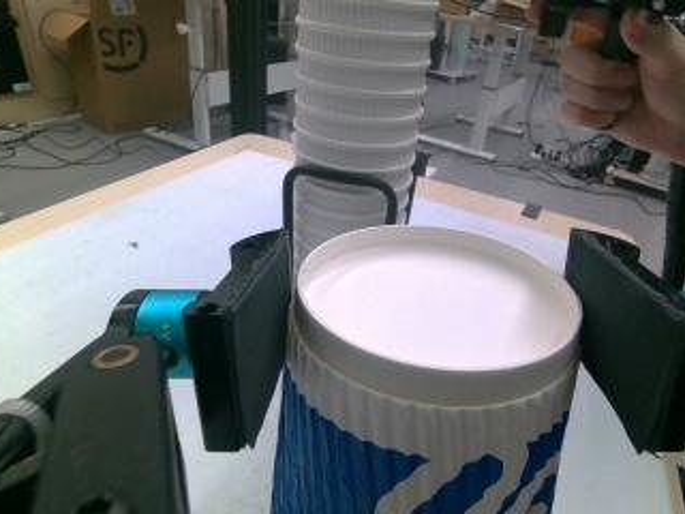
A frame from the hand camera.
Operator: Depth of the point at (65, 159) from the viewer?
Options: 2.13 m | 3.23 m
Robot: 2.13 m
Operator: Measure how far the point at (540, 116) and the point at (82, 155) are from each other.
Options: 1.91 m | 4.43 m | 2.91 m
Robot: 2.91 m
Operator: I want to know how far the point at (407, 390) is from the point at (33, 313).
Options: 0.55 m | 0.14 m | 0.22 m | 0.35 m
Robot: 0.35 m
